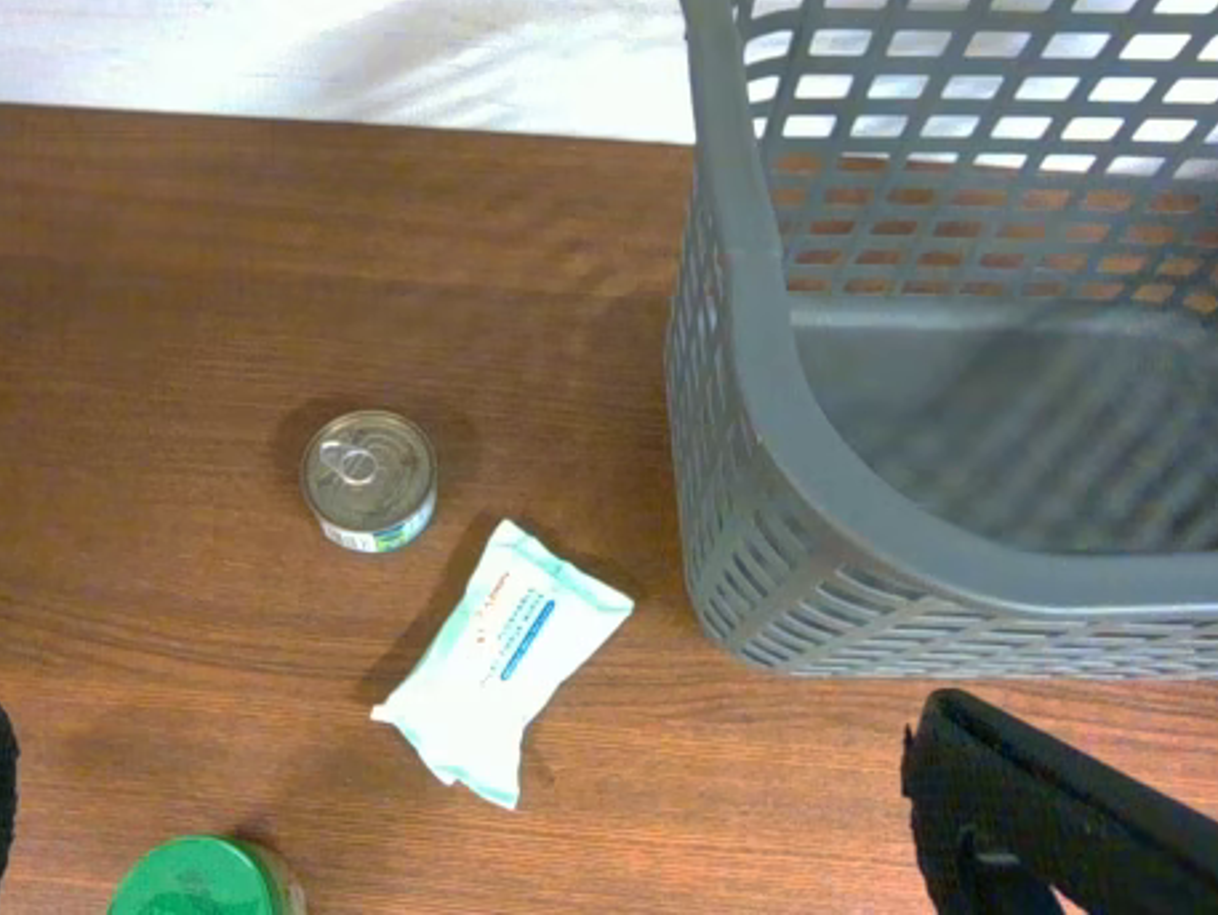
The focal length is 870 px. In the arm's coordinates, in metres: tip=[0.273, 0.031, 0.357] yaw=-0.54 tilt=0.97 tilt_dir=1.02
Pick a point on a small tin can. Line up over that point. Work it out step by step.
Small tin can: pixel (369, 465)
Going straight down, the gripper lands at: (476, 879)
Offset right in the picture ≈ -0.062 m
Offset up in the picture ≈ 0.205 m
Picture right, in the arm's axes = (cos(yaw), sin(yaw)) = (cos(-0.54), sin(-0.54)) = (0.858, -0.514)
Picture up, in the arm's axes = (-sin(yaw), cos(yaw)) = (0.514, 0.858)
Move = offset right × picture right + offset up × picture up = -0.062 × (0.858, -0.514) + 0.205 × (0.514, 0.858) = (0.052, 0.208) m
Goal = tip + move = (0.273, 0.031) + (0.052, 0.208) = (0.325, 0.239) m
Distance to move = √(0.052² + 0.208²) = 0.214 m
Lined up already (within 0.02 m)? 0.214 ≥ 0.02, so no
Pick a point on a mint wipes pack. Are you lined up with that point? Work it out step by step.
Mint wipes pack: pixel (534, 617)
Going straight down, the gripper lands at: (476, 879)
Offset right in the picture ≈ 0.029 m
Offset up in the picture ≈ 0.121 m
Picture right, in the arm's axes = (cos(yaw), sin(yaw)) = (cos(-0.54), sin(-0.54)) = (0.858, -0.514)
Picture up, in the arm's axes = (-sin(yaw), cos(yaw)) = (0.514, 0.858)
Move = offset right × picture right + offset up × picture up = 0.029 × (0.858, -0.514) + 0.121 × (0.514, 0.858) = (0.087, 0.089) m
Goal = tip + move = (0.273, 0.031) + (0.087, 0.089) = (0.360, 0.120) m
Distance to move = √(0.087² + 0.089²) = 0.124 m
Lined up (within 0.02 m)? 0.124 ≥ 0.02, so no
